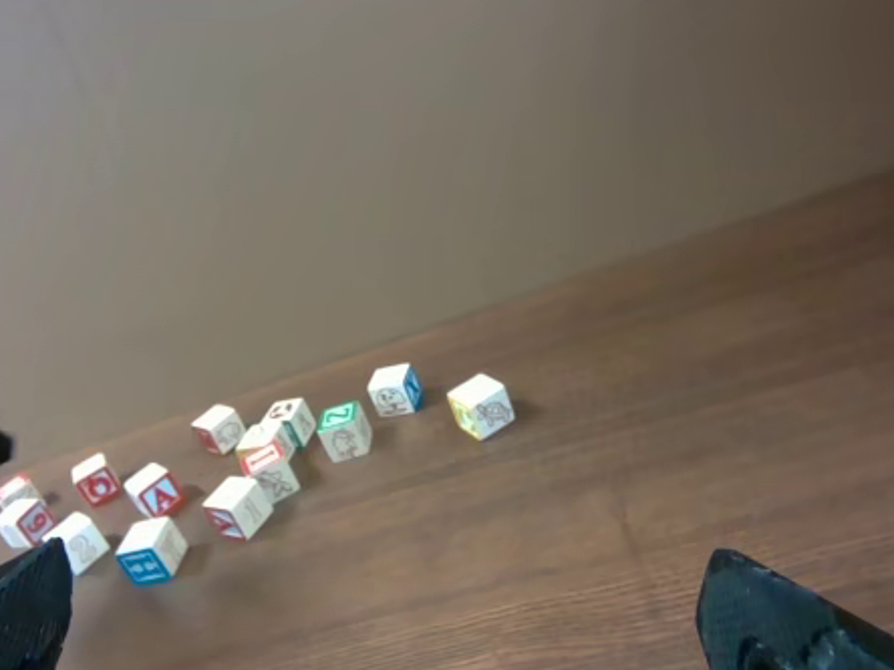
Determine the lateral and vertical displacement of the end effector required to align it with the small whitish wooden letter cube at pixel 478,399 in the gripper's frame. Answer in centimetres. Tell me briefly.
Go 6.1 cm to the right and 15.0 cm down.
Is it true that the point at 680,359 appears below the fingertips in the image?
No.
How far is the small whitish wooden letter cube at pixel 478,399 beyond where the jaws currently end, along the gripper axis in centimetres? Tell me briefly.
Approx. 31.6 cm.
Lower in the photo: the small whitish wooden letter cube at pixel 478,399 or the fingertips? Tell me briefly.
The fingertips are lower in the photo.
